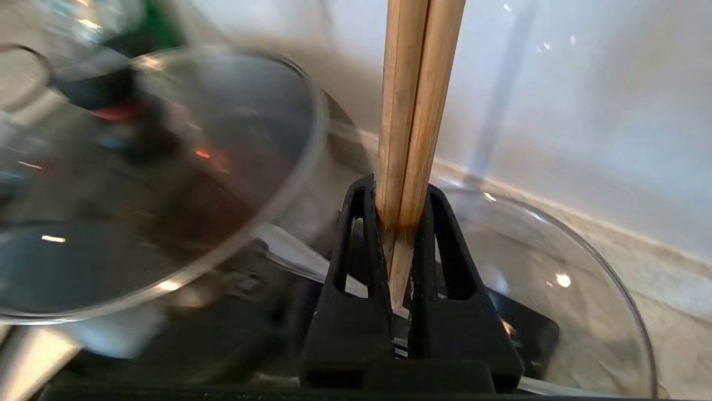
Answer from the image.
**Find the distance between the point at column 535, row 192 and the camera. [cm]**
approximately 29.8 cm

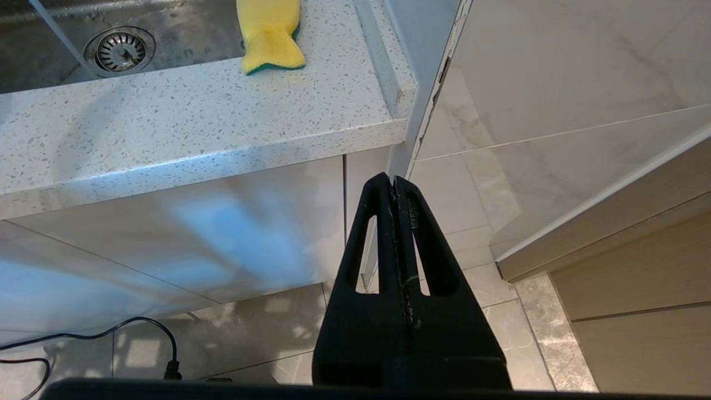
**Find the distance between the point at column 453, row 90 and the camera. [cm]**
approximately 26.4 cm

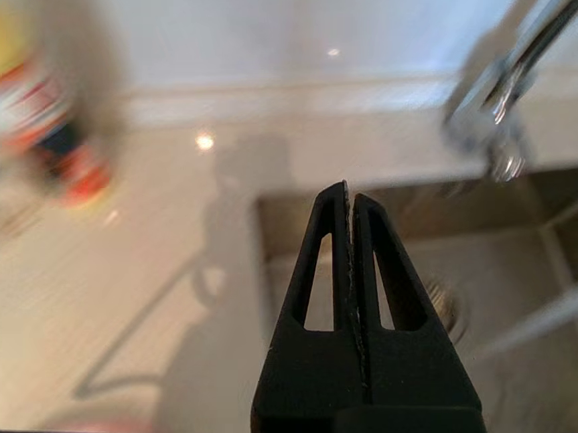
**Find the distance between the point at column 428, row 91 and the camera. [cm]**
approximately 50.0 cm

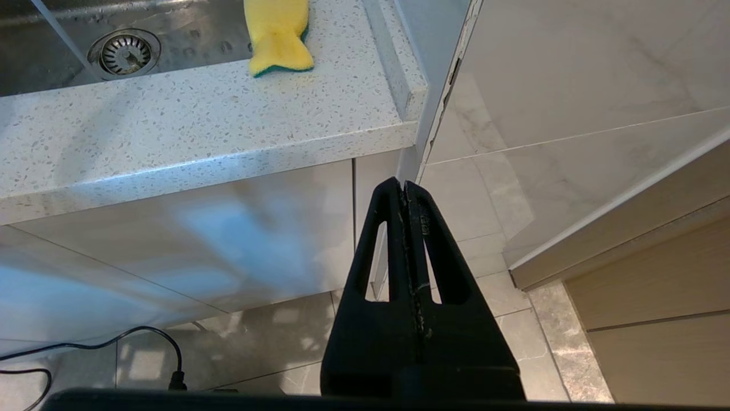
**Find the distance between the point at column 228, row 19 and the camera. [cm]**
approximately 68.0 cm

